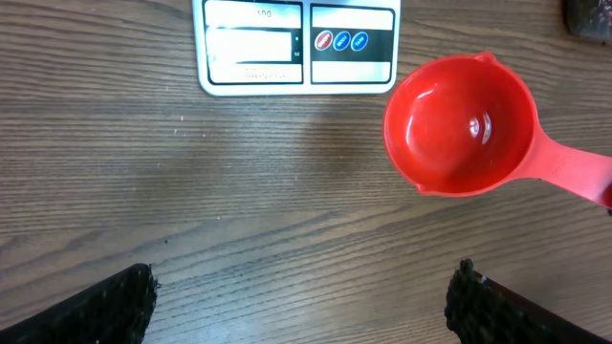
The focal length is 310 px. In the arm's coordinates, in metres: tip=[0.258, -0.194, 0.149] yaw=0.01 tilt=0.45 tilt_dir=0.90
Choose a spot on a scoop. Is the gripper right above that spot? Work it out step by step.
Scoop: at (469, 142)
Spot straight below the gripper: (247, 193)
Offset right in the image ≈ 0.098 m
Offset up in the image ≈ 0.043 m
Image right, in the arm's axes = (cos(yaw), sin(yaw)) = (cos(0.01), sin(0.01)) = (1.000, 0.010)
Image up, in the arm's axes = (-sin(yaw), cos(yaw)) = (-0.010, 1.000)
Move = offset right × image right + offset up × image up = 0.098 × (1.000, 0.010) + 0.043 × (-0.010, 1.000) = (0.098, 0.044) m
Goal = tip + move = (0.258, -0.194) + (0.098, 0.044) = (0.356, -0.150) m
Length of the move = √(0.098² + 0.044²) = 0.107 m
Lined up (within 0.02 m)? 0.107 ≥ 0.02, so no
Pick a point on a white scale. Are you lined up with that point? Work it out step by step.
White scale: at (302, 47)
Spot straight below the gripper: (247, 193)
Offset right in the image ≈ 0.038 m
Offset up in the image ≈ 0.110 m
Image right, in the arm's axes = (cos(yaw), sin(yaw)) = (cos(0.01), sin(0.01)) = (1.000, 0.010)
Image up, in the arm's axes = (-sin(yaw), cos(yaw)) = (-0.010, 1.000)
Move = offset right × image right + offset up × image up = 0.038 × (1.000, 0.010) + 0.110 × (-0.010, 1.000) = (0.037, 0.110) m
Goal = tip + move = (0.258, -0.194) + (0.037, 0.110) = (0.295, -0.084) m
Length of the move = √(0.037² + 0.110²) = 0.116 m
Lined up (within 0.02 m)? 0.116 ≥ 0.02, so no
